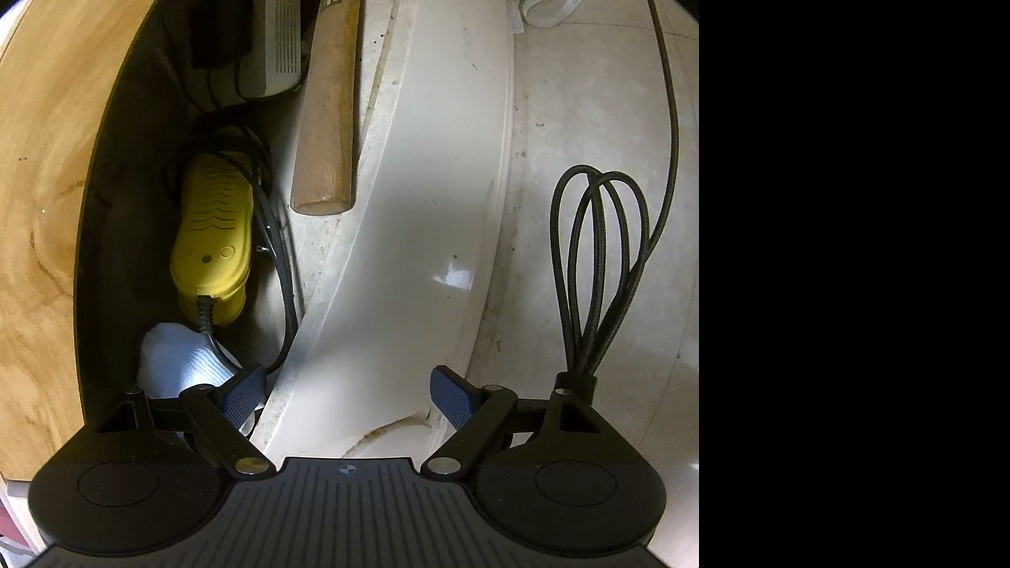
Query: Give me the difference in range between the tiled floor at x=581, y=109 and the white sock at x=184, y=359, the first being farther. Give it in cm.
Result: 6.0 centimeters
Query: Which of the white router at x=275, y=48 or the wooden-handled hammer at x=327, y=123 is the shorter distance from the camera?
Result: The wooden-handled hammer
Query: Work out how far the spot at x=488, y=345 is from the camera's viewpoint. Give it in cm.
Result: 29.2 centimeters
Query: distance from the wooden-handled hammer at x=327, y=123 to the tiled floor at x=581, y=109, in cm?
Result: 26.0 centimeters
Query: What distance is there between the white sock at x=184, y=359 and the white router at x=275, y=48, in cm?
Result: 20.7 centimeters
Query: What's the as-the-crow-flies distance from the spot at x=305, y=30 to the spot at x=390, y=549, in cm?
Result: 29.3 centimeters
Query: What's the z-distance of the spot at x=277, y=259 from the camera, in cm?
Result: 18.3 centimeters
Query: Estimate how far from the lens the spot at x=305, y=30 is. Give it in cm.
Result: 19.3 centimeters
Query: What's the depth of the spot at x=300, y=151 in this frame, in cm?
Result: 15.4 centimeters
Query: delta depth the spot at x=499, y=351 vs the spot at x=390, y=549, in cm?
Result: 24.5 centimeters
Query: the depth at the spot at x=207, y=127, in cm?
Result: 20.6 centimeters
